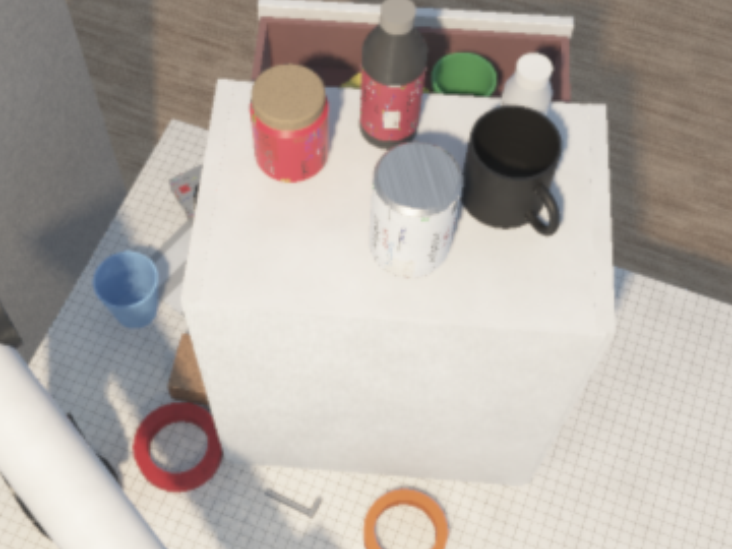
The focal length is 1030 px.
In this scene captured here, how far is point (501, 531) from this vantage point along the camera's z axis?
4.128ft

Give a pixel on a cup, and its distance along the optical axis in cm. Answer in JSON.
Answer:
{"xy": [129, 287], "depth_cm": 139.2}

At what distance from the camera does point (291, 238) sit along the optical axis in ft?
3.098

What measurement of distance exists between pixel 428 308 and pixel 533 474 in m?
0.430

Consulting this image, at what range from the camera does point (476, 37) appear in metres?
1.116

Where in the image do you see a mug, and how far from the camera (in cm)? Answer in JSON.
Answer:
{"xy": [511, 153], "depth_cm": 98.3}

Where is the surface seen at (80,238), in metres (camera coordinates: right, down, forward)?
(-0.478, -0.059, 1.708)

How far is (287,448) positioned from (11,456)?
0.471 meters

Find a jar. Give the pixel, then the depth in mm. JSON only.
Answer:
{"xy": [289, 123], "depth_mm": 893}

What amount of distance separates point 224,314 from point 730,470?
736 mm

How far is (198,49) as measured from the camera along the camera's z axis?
8.241 feet

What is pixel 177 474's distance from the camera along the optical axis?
49.43 inches

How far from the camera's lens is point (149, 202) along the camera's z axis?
147.6 centimetres

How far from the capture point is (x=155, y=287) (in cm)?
131.3

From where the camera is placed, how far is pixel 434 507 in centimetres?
124.6

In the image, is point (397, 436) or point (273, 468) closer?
point (397, 436)

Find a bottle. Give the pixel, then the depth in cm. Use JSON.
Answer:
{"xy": [393, 76], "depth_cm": 90.2}

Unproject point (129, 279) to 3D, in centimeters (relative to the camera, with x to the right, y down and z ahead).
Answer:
(-32.0, 0.7, 137.9)

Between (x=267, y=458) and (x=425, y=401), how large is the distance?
287mm
